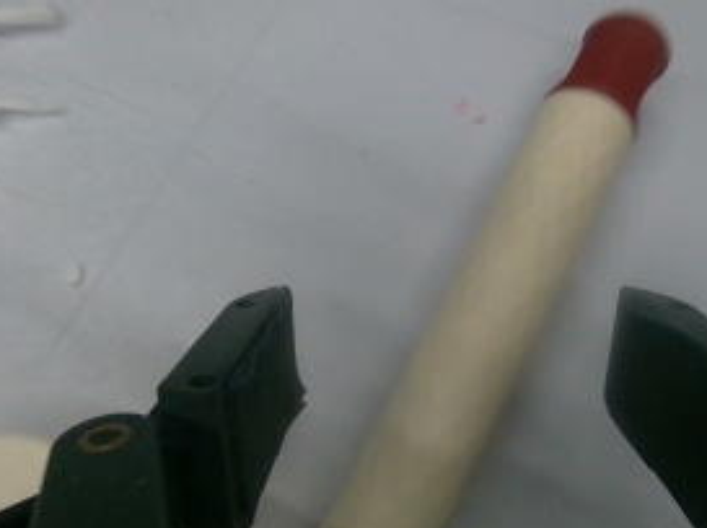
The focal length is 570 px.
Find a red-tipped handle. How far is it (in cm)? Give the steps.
Position in the image: (620, 63)
Endpoints: (584, 46), (650, 82)
Span in the image = sqrt((650 - 584)^2 + (82 - 46)^2) = 75 px
True span: about 1.9 cm
Distance = focal length * true span / span in the image = 570 * 1.9 / 75 = 14.4 cm
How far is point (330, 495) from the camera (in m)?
0.119
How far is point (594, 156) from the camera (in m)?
0.131
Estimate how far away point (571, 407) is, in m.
0.127
